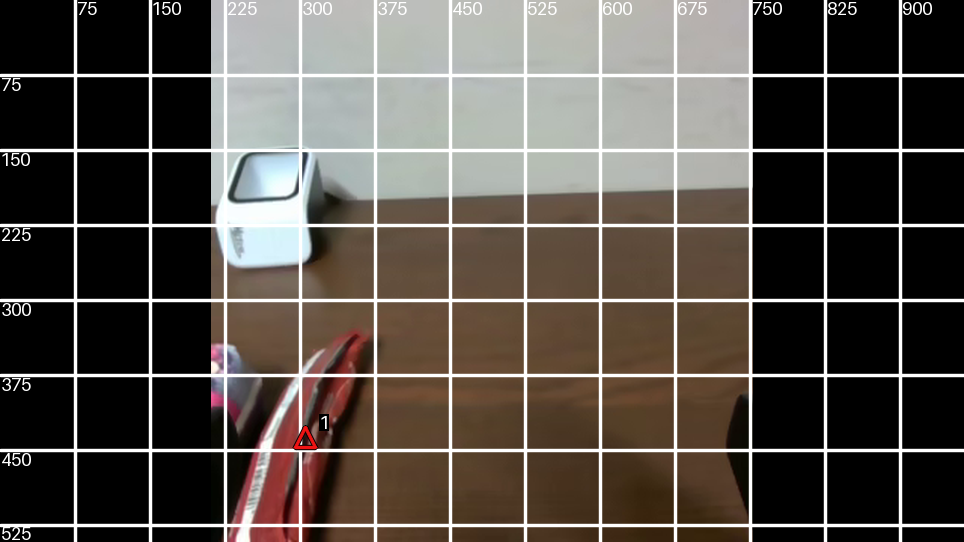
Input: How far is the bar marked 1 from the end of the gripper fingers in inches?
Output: It measures 7.9 inches.
